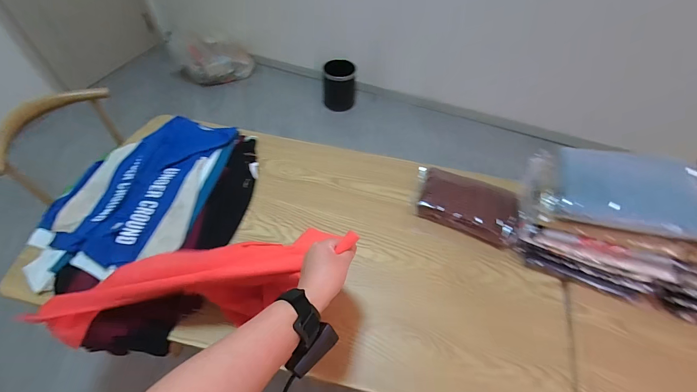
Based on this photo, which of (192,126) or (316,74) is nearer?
(192,126)

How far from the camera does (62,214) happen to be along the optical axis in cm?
73.2

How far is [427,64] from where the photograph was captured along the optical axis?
2287 millimetres

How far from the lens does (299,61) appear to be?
2.554m

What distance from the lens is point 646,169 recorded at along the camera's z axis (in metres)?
0.608

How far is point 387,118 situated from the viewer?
7.221ft

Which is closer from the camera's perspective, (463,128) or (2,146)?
(2,146)

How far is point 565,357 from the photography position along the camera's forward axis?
2.027 feet

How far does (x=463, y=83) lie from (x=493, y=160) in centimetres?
56.7

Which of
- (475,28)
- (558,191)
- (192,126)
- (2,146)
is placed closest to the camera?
(558,191)

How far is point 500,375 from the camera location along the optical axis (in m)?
0.604

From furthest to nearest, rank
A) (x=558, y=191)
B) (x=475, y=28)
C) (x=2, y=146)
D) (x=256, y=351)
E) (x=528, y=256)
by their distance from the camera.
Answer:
(x=475, y=28), (x=2, y=146), (x=528, y=256), (x=558, y=191), (x=256, y=351)

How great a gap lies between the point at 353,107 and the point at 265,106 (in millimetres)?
631

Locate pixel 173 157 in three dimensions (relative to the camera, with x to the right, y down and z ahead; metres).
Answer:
(-0.455, -0.100, 0.825)

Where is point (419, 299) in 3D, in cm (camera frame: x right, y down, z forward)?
(15.0, 22.0, 67.3)

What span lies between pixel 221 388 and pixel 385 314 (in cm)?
41.1

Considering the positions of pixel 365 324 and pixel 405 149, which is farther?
pixel 405 149

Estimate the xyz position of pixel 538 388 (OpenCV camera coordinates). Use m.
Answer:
(0.357, 0.361, 0.594)

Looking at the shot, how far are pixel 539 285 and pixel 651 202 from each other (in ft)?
0.845

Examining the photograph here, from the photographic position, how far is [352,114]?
2.244m

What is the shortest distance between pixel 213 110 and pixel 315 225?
1.905m

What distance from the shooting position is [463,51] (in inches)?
82.22

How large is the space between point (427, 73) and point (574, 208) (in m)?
1.961
